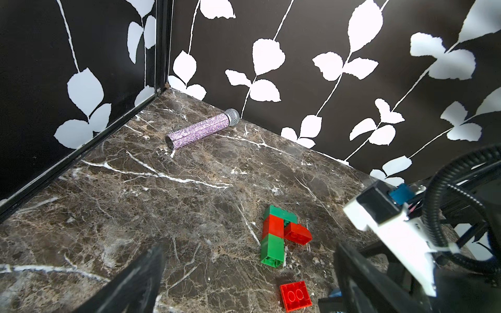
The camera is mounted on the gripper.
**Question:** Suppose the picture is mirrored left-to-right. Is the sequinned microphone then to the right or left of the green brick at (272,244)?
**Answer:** Right.

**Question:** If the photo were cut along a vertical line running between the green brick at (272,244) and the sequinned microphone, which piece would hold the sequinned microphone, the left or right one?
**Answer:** Left.

